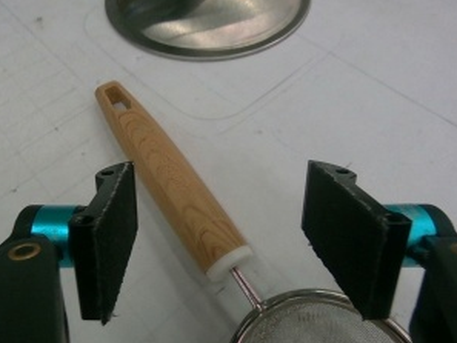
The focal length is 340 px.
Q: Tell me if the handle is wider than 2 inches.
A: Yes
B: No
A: B
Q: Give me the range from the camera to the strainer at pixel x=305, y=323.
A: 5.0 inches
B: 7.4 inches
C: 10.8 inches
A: A
